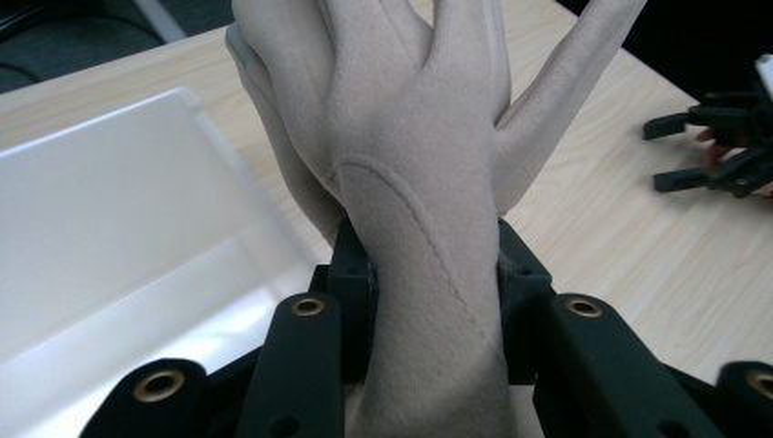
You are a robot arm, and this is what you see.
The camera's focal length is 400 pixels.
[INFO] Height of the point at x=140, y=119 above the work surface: 4.5 inches
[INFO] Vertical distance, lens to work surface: 11.6 inches
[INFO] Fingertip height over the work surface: 7.7 inches
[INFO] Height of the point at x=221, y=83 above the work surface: 0.0 inches
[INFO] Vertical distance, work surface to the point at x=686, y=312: 0.0 inches
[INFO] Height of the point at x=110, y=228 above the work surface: 2.1 inches
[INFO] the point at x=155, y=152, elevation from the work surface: 3.6 inches
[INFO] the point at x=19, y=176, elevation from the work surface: 4.3 inches
